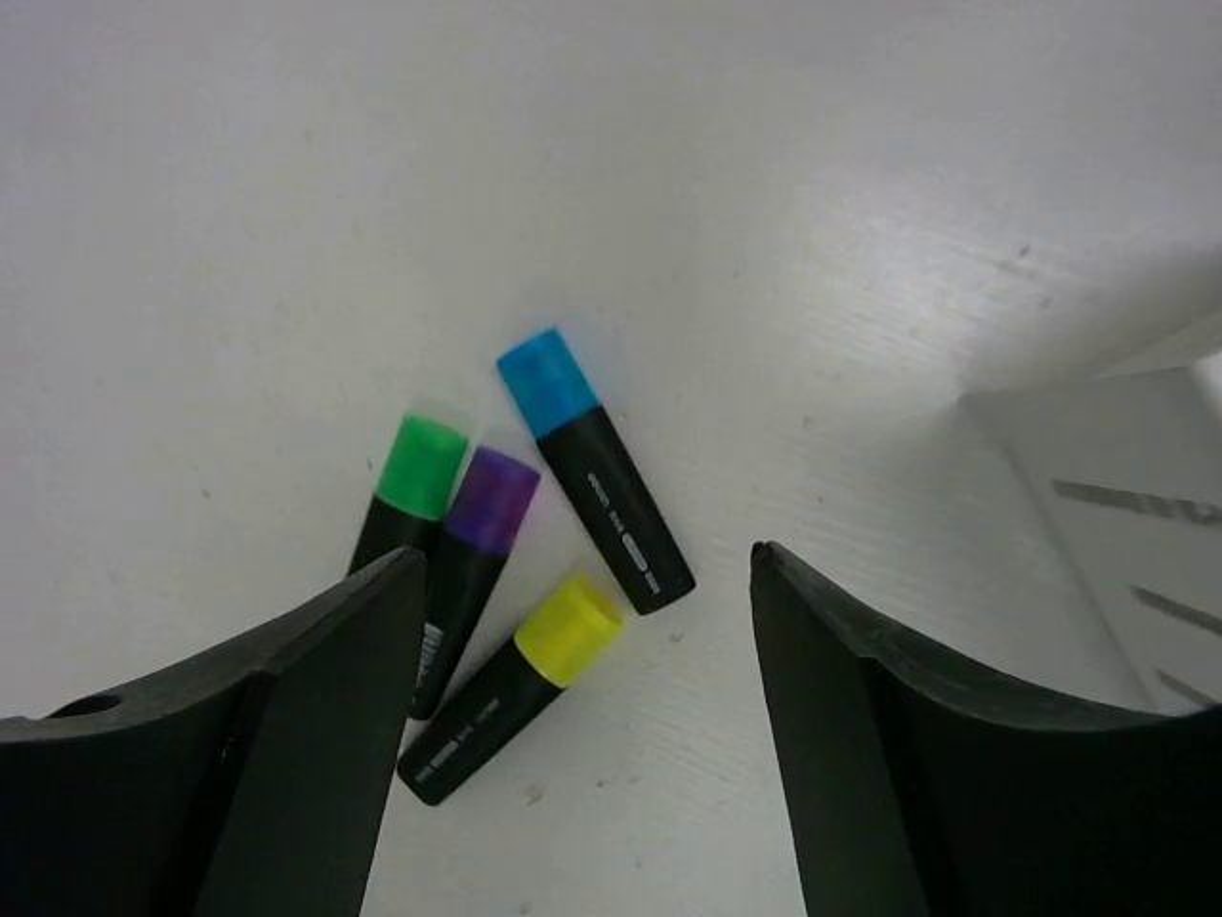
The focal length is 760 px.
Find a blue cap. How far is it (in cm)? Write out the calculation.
Location: (545, 381)
Edge pixels: (523, 344), (567, 420)
Span in the image = √((567 − 523)² + (420 − 344)²) = 88 px
Real span ≈ 3.1 cm
Distance = focal length × real span ÷ span in the image = 760 × 3.1 ÷ 88 = 26.8 cm
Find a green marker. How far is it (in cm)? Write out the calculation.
Location: (409, 501)
Edge pixels: (374, 491), (443, 514)
Span in the image = √((443 − 374)² + (514 − 491)²) = 73 px
Real span ≈ 2.7 cm
Distance = focal length × real span ÷ span in the image = 760 × 2.7 ÷ 73 = 28.1 cm
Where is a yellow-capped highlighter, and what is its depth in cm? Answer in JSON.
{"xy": [575, 625], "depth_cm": 26.3}
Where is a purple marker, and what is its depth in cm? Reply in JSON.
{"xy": [485, 516], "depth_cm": 26.7}
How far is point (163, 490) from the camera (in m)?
0.305
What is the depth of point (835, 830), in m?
0.094
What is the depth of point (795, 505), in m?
0.263
